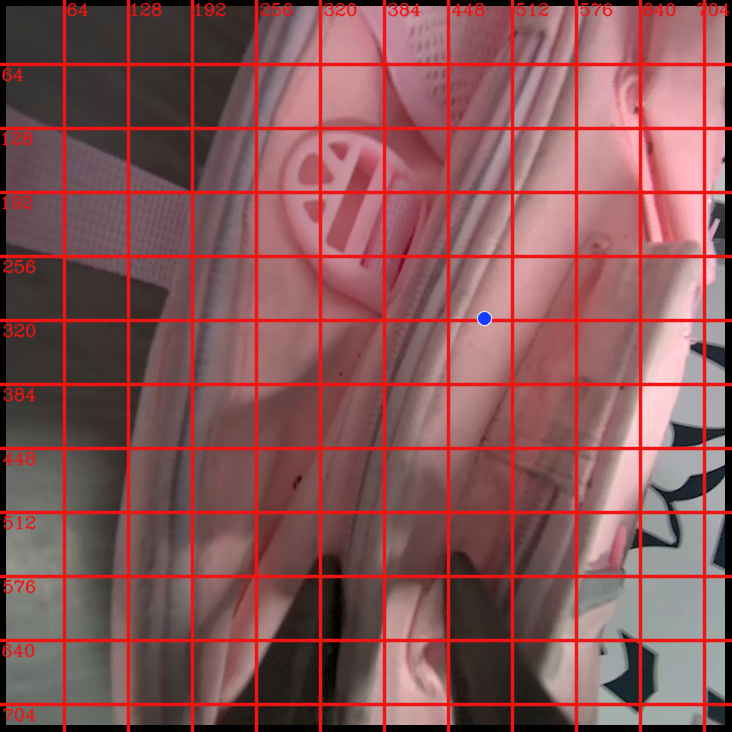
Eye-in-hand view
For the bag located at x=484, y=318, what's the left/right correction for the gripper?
Right 23 mm

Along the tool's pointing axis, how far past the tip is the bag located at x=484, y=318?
23 mm

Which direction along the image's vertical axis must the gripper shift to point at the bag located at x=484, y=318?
Up

